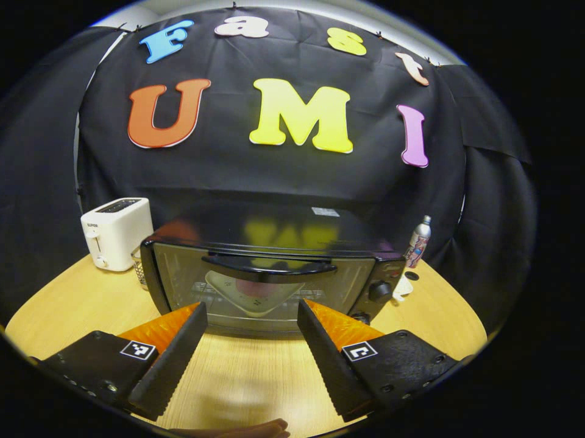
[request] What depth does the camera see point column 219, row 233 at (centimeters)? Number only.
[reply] 21.1
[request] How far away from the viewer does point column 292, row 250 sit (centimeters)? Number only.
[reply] 19.1
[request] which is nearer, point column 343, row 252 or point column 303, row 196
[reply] point column 343, row 252
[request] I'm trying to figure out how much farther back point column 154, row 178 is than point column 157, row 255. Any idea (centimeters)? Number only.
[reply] 30.7
